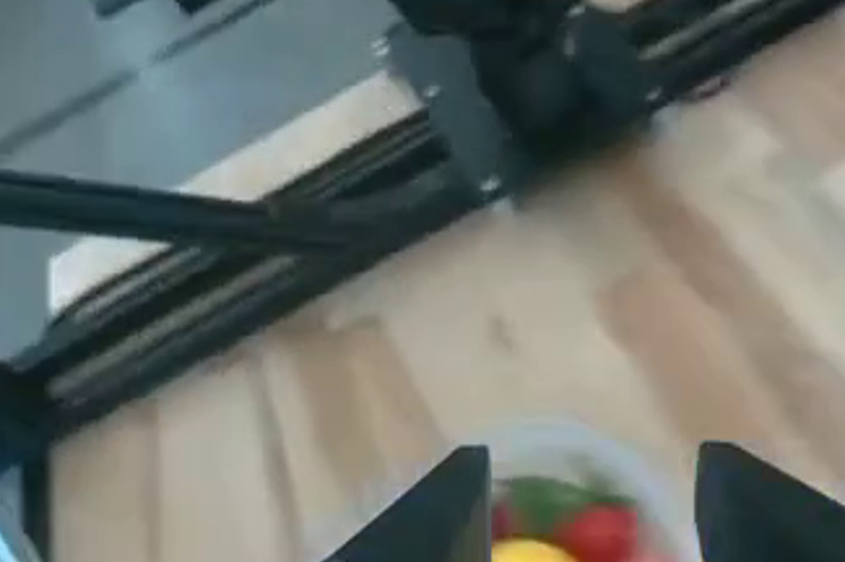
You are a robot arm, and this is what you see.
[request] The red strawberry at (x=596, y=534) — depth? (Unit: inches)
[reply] Estimated at 12.4 inches.
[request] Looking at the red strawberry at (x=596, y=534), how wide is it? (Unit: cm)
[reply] I'd estimate 2.7 centimetres.
